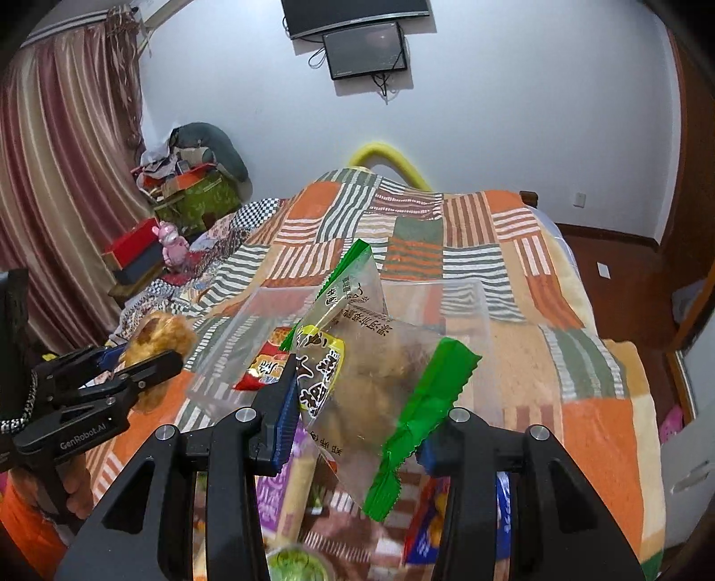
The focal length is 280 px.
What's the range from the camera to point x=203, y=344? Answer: Approximately 377 millimetres
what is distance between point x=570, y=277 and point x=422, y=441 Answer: Approximately 495 millimetres
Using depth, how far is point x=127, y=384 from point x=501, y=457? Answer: Approximately 182 millimetres
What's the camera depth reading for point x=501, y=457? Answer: Approximately 61 millimetres
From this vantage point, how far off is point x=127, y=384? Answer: Approximately 117 millimetres
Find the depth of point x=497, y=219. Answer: Approximately 539 millimetres
